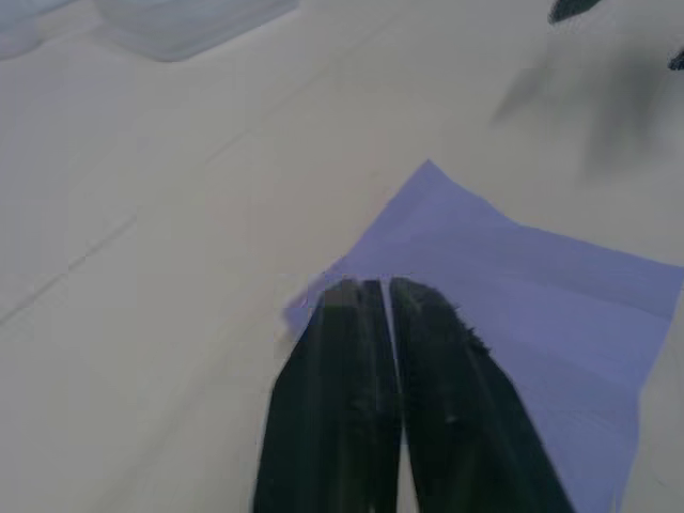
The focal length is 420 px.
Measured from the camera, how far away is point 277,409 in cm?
6.3

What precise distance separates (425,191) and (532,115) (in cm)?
11.0

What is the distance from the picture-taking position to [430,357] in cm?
6.6

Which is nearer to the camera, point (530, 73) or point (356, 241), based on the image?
point (356, 241)

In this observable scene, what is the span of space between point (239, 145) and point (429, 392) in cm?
28.8

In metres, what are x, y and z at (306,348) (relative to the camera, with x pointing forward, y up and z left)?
(0.071, -0.016, 0.006)

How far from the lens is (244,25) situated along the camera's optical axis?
46.2 centimetres

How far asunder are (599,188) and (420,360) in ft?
0.757

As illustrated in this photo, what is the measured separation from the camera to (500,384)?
64 mm

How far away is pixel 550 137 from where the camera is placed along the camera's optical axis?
0.910ft

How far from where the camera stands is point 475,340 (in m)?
0.072

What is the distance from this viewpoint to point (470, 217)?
0.772ft

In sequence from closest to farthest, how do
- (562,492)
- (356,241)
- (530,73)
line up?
(562,492) → (356,241) → (530,73)

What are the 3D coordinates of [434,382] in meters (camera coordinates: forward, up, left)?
(0.063, -0.019, -0.014)

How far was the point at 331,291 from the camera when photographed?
0.275ft

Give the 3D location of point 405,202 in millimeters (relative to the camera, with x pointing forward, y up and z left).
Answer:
(250, 31, -37)

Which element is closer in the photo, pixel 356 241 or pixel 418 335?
pixel 418 335

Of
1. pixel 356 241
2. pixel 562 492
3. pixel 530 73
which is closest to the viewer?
pixel 562 492

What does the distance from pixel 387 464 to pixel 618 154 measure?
27.7cm

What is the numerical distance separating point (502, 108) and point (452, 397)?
0.292 m

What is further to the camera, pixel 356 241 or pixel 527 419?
pixel 356 241

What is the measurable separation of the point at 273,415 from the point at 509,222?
0.200 m

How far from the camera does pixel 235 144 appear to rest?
12.53 inches
